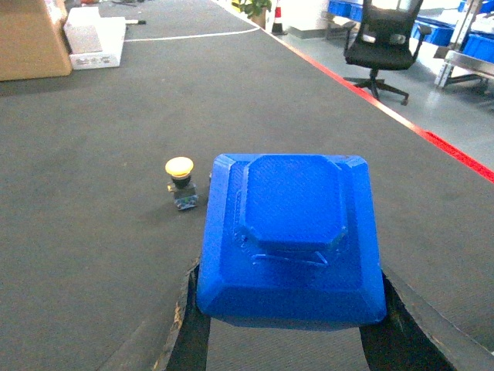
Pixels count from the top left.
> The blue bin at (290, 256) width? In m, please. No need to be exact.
0.04 meters
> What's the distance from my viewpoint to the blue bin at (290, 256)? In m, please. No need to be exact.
0.07 meters
